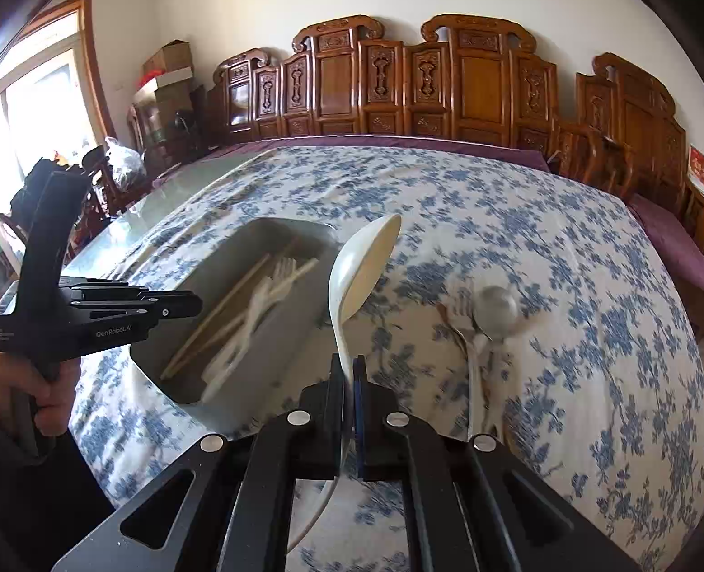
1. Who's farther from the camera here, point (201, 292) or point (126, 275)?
point (126, 275)
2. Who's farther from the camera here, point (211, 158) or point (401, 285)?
point (211, 158)
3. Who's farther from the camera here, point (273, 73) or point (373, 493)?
point (273, 73)
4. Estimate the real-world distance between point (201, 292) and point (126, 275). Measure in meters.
0.26
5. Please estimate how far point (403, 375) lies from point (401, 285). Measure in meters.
0.10
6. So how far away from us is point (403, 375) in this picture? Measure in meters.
0.20
